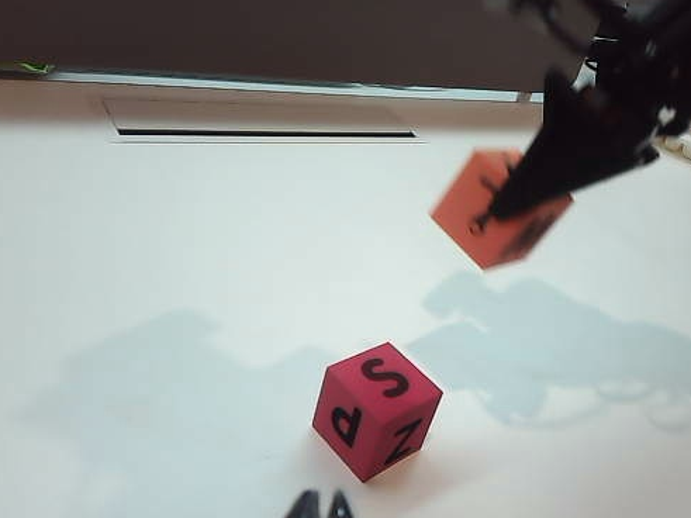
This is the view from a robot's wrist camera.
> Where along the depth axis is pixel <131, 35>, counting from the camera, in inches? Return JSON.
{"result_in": 29.0}
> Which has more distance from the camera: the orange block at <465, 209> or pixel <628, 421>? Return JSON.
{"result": "pixel <628, 421>"}
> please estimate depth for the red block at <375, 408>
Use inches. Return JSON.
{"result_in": 13.8}
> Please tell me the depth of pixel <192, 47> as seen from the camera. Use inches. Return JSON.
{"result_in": 30.5}
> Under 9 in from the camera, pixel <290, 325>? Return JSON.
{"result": false}
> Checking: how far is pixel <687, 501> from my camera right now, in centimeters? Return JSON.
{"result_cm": 40.7}
